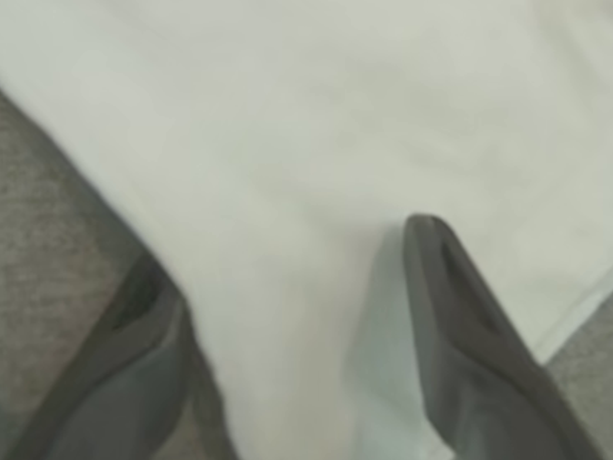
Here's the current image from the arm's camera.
Prompt: From the camera, how far is pixel (231, 227) (cm)? Just the number.
Response: 9.6

Prompt: What's the distance to pixel (264, 442) from the camera position (cm)? Just the number.
Response: 9.4

Prompt: Which of pixel (194, 331) and pixel (557, 78) is at the front, depth-wise?
Response: pixel (194, 331)

Prompt: Pixel (470, 307) — depth (cm)? Just the number.
Response: 8.8

Prompt: Camera distance of pixel (149, 317) (cm)? Just the number.
Response: 8.4

Prompt: depth from camera for pixel (80, 16)
(Unit: cm) Just the number.
Response: 8.7

